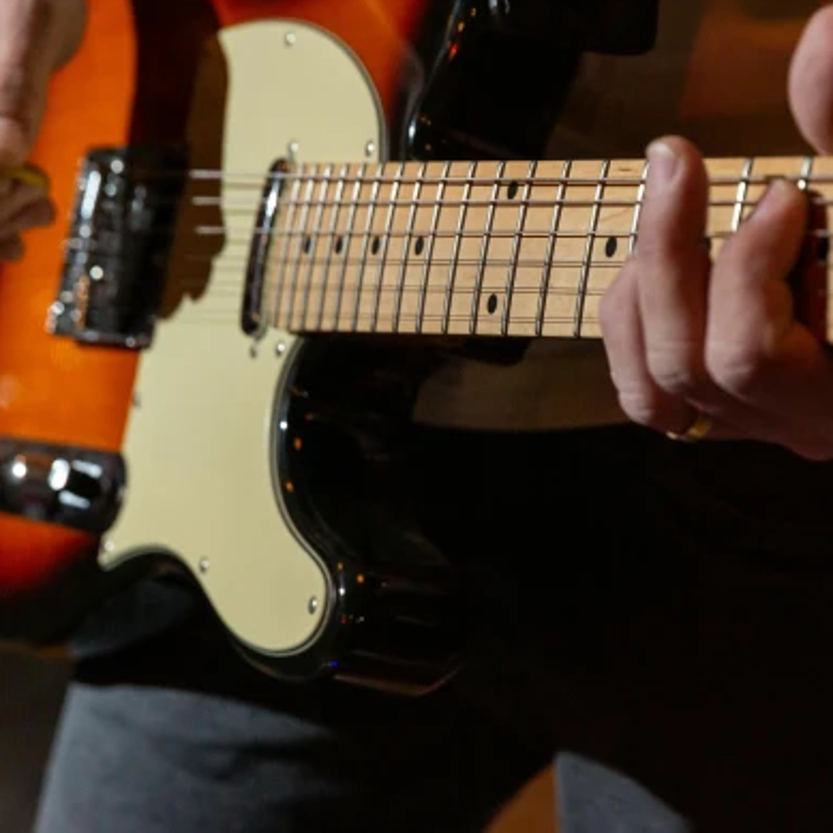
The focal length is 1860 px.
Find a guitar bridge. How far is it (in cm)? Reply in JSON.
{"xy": [118, 247], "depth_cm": 67.7}
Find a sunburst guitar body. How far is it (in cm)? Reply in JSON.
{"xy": [176, 253], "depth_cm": 66.5}
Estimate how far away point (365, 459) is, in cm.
60.5
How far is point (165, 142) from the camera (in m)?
0.682
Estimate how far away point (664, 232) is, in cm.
46.2
